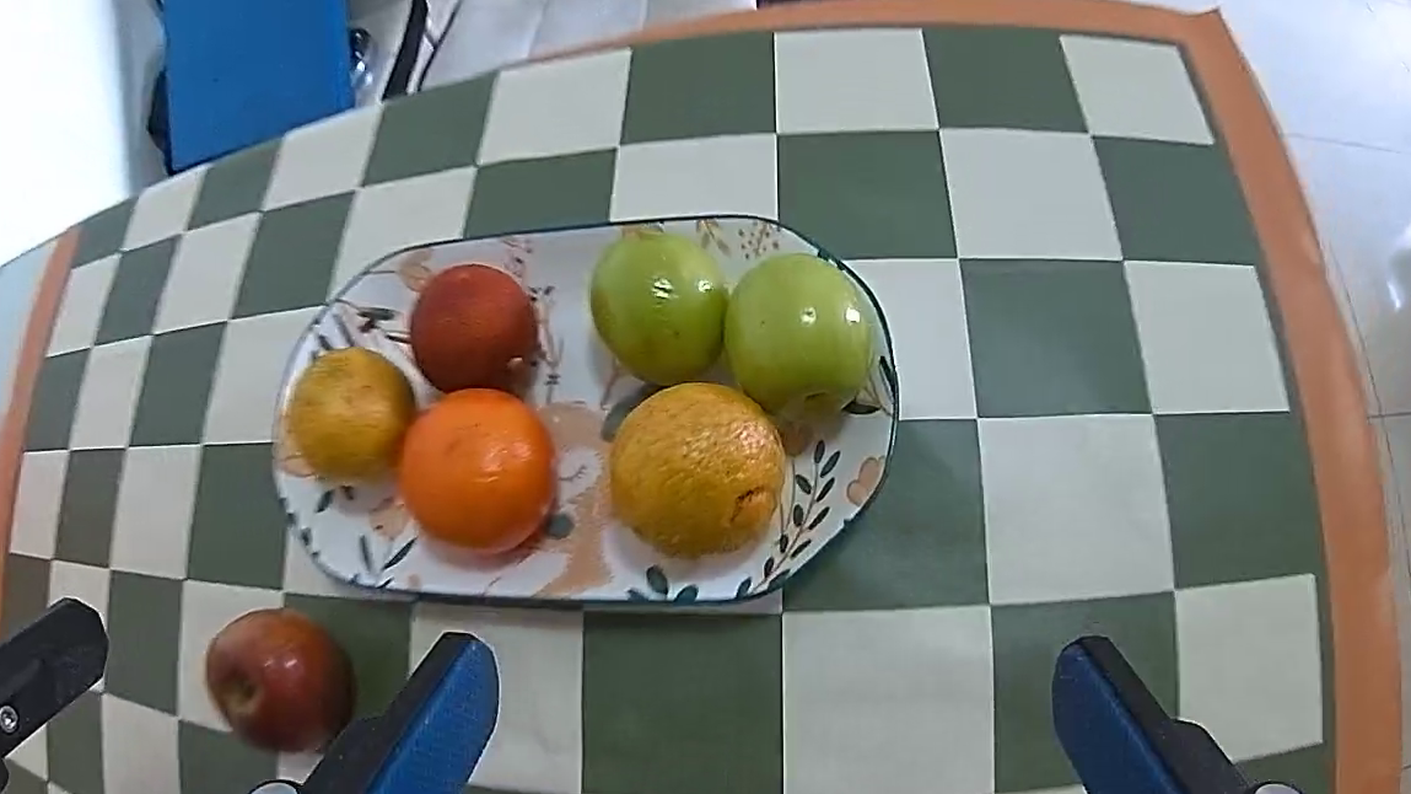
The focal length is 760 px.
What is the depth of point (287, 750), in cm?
25.1
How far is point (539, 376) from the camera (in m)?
0.319
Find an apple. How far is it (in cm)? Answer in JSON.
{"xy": [275, 672], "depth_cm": 24.5}
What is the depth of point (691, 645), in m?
0.288
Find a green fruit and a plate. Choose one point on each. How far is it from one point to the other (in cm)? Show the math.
Green fruit: at (657, 295), depth ≈ 27.1 cm
Plate: at (357, 534), depth ≈ 29.7 cm
Difference across the image ≈ 17.0 cm
Depth difference = 29.7 − 27.1 = 2.6 cm
Total distance = √(difference across the image² + depth difference²) = √(17.0² + 2.6²) = 17.2 cm
